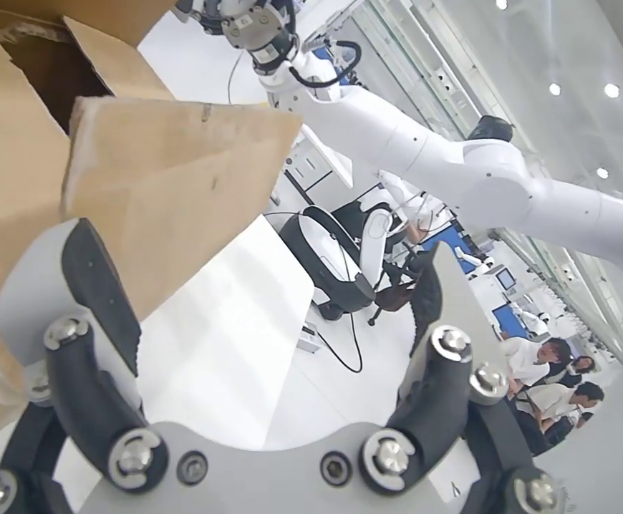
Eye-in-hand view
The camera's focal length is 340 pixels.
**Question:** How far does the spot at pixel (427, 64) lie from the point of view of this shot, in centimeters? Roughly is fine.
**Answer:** Maybe 603 cm.

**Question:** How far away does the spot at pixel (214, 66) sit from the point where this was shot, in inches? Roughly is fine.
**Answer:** Close to 123 in.

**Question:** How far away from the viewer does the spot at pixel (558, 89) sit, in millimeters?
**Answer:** It's about 6004 mm away.

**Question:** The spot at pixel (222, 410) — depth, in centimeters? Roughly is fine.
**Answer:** Somewhere near 42 cm.

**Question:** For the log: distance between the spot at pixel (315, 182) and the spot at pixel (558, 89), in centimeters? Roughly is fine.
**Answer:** roughly 535 cm

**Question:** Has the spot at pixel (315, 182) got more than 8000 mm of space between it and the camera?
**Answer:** no

